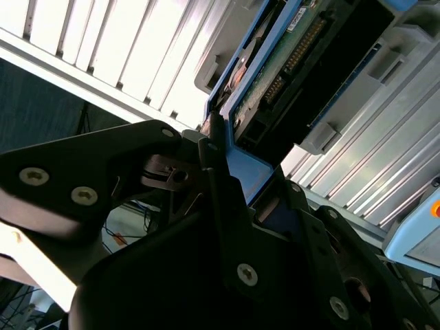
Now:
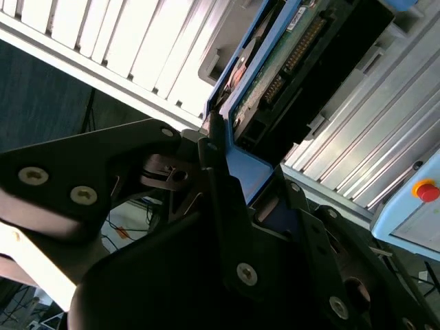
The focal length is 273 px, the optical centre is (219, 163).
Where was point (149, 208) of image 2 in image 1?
[147, 214]
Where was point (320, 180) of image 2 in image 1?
[328, 196]
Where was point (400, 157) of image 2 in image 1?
[418, 171]
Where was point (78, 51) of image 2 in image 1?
[60, 57]
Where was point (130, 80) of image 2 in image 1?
[120, 89]
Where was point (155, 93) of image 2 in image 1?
[147, 103]
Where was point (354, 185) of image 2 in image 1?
[366, 201]
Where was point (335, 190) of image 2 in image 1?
[345, 207]
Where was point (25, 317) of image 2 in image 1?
[21, 324]
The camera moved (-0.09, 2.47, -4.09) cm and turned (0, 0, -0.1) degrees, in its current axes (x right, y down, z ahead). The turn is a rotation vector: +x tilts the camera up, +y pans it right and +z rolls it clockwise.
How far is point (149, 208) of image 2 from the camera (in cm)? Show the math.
In image 1: (147, 214)
Lens distortion: small
Without the rotation = (147, 214) rotated by (0, 0, 0.1) degrees = (147, 214)
Disparity in y = 214 - 208 = 6 px, too small to triangulate
Depth by eye ≈ 138.1 cm
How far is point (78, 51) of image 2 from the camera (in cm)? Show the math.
In image 1: (60, 57)
Lens distortion: small
Without the rotation = (60, 57) rotated by (0, 0, 0.1) degrees = (60, 57)
Disparity in x = 60 - 78 = -18 px
Pixels from centre = 60 - 219 = -159 px
Depth = (focal length · move right - pixels from centre · move ahead) / disparity = (273 · (-0.09) - (-159) · (-4.09)) / (-18) = (-24.57 - 650.31) / (-18) = -674.88 / (-18) = 37.5 cm
